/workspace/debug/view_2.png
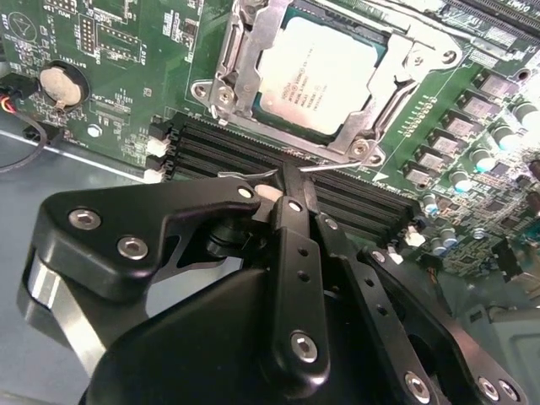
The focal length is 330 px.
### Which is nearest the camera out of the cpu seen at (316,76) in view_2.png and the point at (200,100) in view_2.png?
cpu seen at (316,76) in view_2.png

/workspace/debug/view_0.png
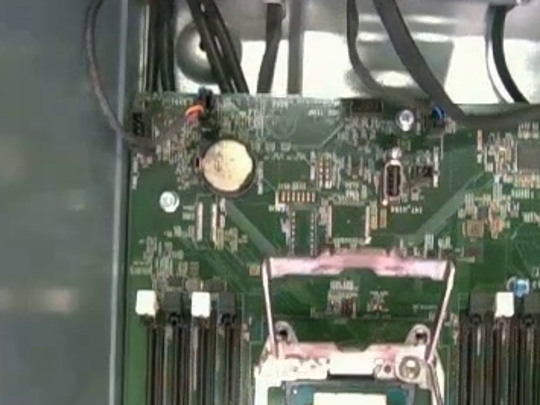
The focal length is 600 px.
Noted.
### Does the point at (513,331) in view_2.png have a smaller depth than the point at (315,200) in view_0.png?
Yes

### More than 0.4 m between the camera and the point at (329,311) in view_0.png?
No

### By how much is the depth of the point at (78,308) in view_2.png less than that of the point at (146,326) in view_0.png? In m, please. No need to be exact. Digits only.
0.18

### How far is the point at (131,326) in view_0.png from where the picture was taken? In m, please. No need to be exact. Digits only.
0.25

